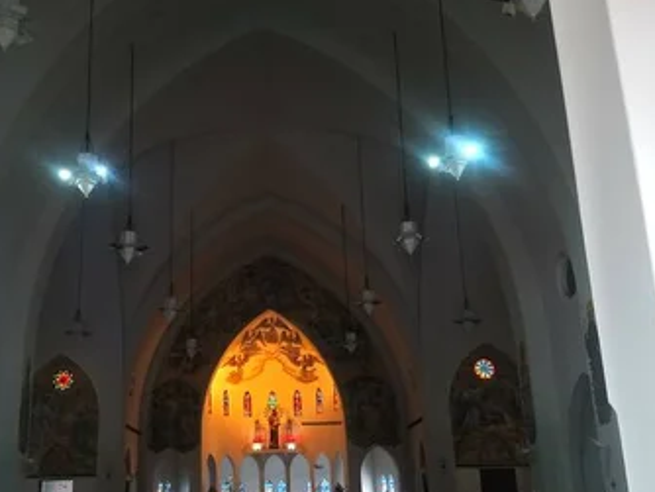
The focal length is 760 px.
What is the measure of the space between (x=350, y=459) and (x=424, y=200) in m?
12.5

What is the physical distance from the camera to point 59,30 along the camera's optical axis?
1089cm

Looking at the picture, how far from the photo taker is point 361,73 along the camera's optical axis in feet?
46.5

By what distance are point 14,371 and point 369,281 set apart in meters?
12.1

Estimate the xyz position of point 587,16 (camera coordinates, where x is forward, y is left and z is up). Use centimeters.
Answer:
(228, -73, 65)

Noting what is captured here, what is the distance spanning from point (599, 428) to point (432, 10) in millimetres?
6430

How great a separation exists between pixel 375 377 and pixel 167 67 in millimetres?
15355

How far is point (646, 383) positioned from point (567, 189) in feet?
29.0

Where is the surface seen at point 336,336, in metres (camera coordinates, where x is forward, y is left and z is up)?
(26.02, -0.27, -3.09)

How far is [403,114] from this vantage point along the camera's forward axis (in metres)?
15.0

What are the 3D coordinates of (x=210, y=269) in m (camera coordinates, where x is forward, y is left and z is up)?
(24.23, 3.77, -0.76)

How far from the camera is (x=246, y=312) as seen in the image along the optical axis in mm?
25880

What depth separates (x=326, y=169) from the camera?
19.1 meters

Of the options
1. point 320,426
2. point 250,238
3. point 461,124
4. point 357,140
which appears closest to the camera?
point 461,124

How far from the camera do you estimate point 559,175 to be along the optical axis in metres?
10.5

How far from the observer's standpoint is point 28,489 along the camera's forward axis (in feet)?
61.7

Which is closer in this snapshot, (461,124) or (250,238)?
(461,124)

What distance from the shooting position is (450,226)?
58.4ft

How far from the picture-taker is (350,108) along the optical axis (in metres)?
16.6

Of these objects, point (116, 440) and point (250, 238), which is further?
point (250, 238)

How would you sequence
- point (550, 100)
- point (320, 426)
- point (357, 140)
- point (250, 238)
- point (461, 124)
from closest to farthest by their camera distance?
point (550, 100)
point (461, 124)
point (357, 140)
point (250, 238)
point (320, 426)

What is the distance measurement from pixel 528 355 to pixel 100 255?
10.8m

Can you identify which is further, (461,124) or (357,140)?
(357,140)
